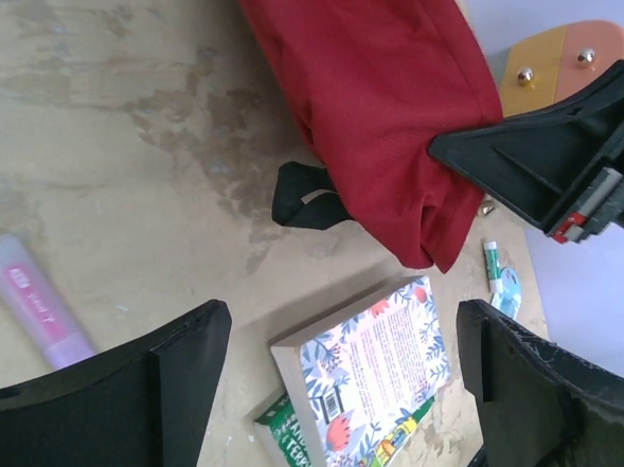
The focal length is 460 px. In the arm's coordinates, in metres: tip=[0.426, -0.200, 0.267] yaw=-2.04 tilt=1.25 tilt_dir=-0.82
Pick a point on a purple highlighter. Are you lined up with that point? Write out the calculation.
Purple highlighter: pixel (1, 257)
Where the gripper would land if it went straight down: (101, 334)
Gap right in the image ≈ -0.065 m
Gap up in the image ≈ 0.041 m
Image right, in the arm's axes = (cos(yaw), sin(yaw)) = (cos(-2.04), sin(-2.04)) = (-0.452, -0.892)
Image up, in the arm's axes = (-sin(yaw), cos(yaw)) = (0.892, -0.452)
Move = gap right × image right + gap up × image up = -0.065 × (-0.452, -0.892) + 0.041 × (0.892, -0.452) = (0.066, 0.039) m
Goal = tip + move = (0.426, -0.200) + (0.066, 0.039) = (0.492, -0.161) m
Length of the move = √(0.066² + 0.039²) = 0.077 m
Lined up (within 0.02 m)? 0.077 ≥ 0.02, so no
